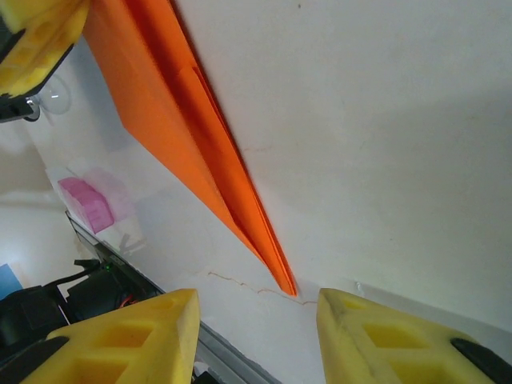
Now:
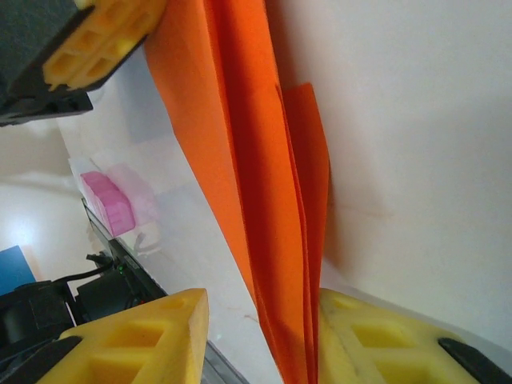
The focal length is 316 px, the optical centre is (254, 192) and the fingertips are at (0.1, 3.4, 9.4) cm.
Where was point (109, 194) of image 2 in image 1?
[85, 195]
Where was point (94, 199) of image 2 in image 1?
[72, 201]
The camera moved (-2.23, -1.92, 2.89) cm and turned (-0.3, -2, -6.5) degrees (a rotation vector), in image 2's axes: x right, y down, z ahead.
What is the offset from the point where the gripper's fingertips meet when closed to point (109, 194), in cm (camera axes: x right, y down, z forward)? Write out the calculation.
Match in image 1: (85, 195)
Lens distortion: small
Without the rotation = (85, 195) rotated by (0.3, 2, 6.5) degrees = (100, 175)
Disparity in y = 175 - 194 = -19 px
Pixels from centre = 175 - 192 = -17 px
Depth = (focal length * move down - pixels from centre * move ahead) / disparity = (316 * (-1.92) - (-17) * 2.89) / (-19) = (-606.72 - (-49.13)) / (-19) = -557.59 / (-19) = 29.3 cm
Right of the camera ~ -13.6 cm
Down from the camera ~ 0.3 cm
Offset = (right, down, depth) - fingertips = (-13.6, 0.3, 29.3) - (0.1, 3.4, 9.4) = (-13.7, -3.1, 19.9) cm
Would the fingertips close on that exact spot? no
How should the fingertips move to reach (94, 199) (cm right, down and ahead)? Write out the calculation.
Match in image 1: (72, 201)
Lens distortion: small
Without the rotation = (72, 201) rotated by (0.3, 2, 6.5) degrees = (87, 180)
Disparity in y = 180 - 199 = -19 px
Pixels from centre = 180 - 192 = -12 px
Depth = (focal length * move down - pixels from centre * move ahead) / disparity = (316 * (-1.92) - (-12) * 2.89) / (-19) = (-606.72 - (-34.68)) / (-19) = -572.04 / (-19) = 30.1 cm
Right of the camera ~ -15.4 cm
Down from the camera ~ 0.7 cm
Offset = (right, down, depth) - fingertips = (-15.4, 0.7, 30.1) - (0.1, 3.4, 9.4) = (-15.5, -2.7, 20.7) cm
Would the fingertips close on that exact spot? no
